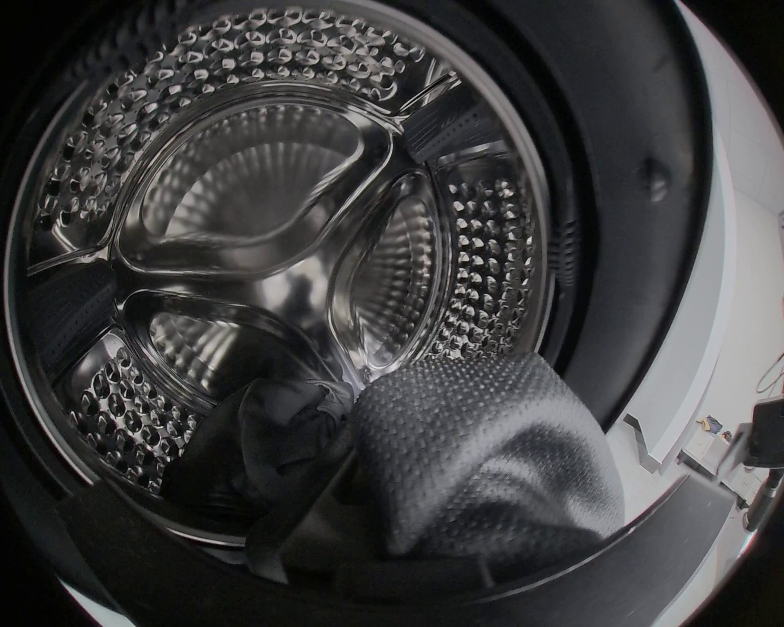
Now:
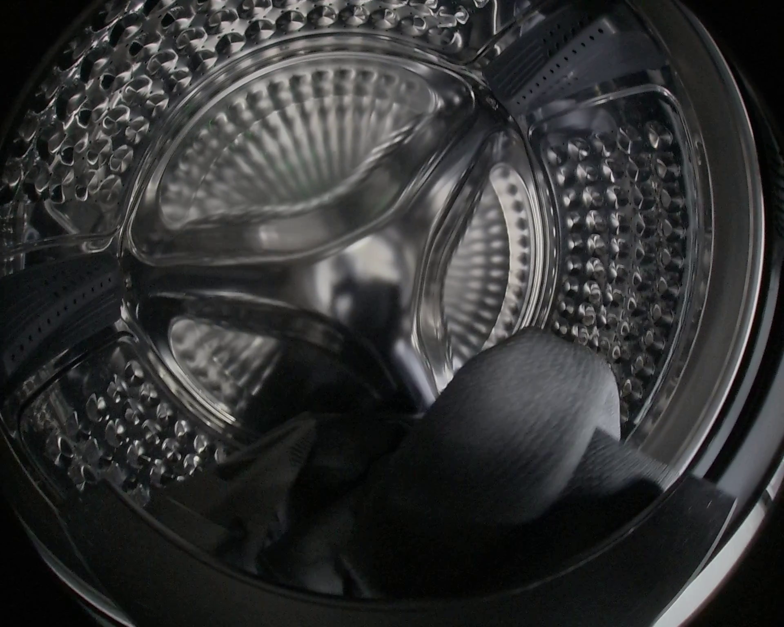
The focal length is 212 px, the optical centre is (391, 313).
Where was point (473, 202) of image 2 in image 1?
[380, 229]
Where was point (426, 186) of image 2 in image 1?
[345, 219]
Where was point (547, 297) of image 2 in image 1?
[442, 297]
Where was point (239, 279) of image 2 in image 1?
[208, 285]
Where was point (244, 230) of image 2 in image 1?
[212, 250]
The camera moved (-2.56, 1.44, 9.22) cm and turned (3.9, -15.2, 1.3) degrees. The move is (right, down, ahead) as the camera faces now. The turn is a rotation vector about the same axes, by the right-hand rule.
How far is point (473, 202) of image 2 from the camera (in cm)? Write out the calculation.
In image 1: (380, 229)
Lens distortion: too large to triangulate
Depth ~ 18.3 cm
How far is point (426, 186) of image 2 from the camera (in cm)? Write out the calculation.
In image 1: (345, 219)
Lens distortion: too large to triangulate
Depth ~ 15.7 cm
